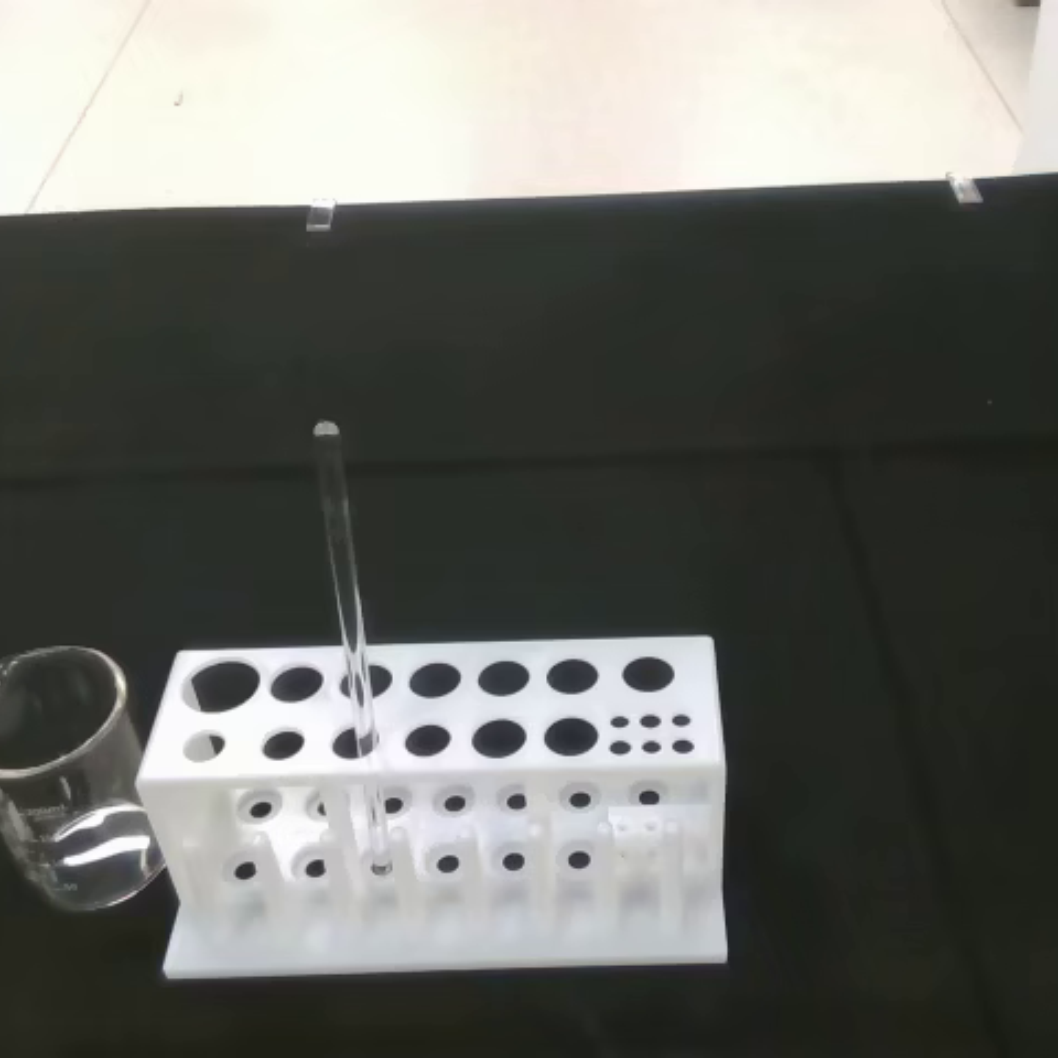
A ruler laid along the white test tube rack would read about 225mm.
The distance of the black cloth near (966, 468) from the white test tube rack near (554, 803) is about 384mm.
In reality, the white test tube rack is 132mm wide.
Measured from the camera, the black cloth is 799mm away.
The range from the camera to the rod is 421mm.
